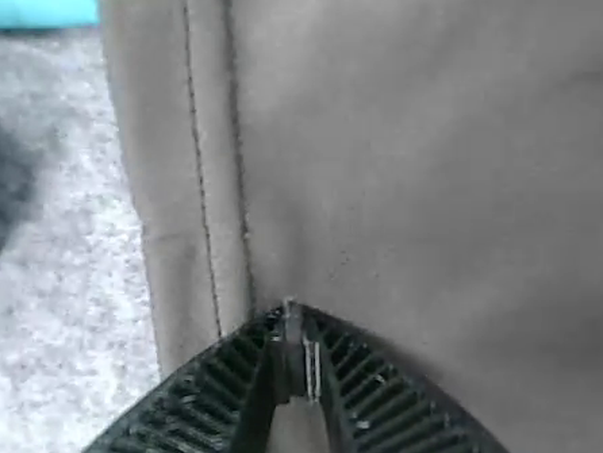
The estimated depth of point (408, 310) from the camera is 11.2 cm.
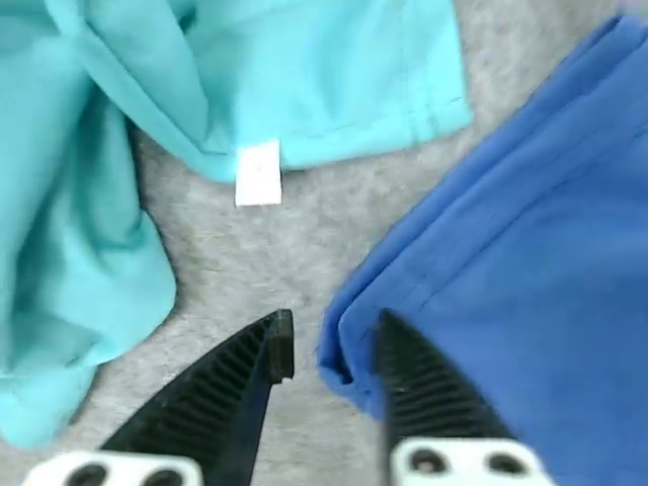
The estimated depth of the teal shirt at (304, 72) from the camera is 13.3 cm.
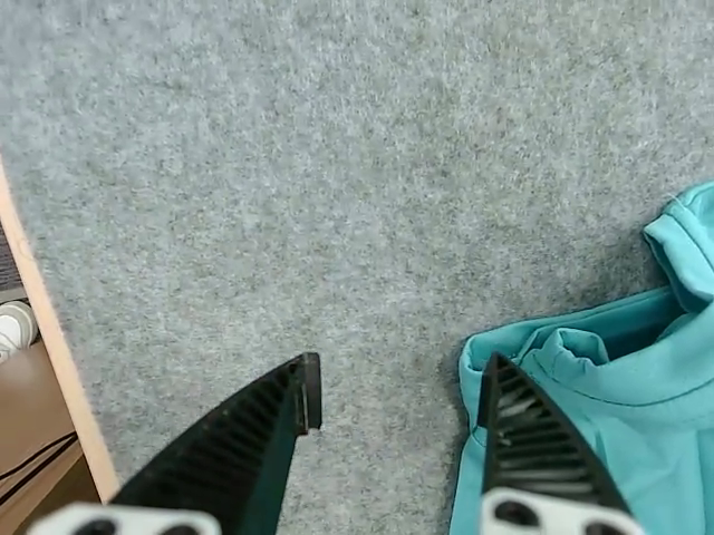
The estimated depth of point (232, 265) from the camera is 20.8 cm.
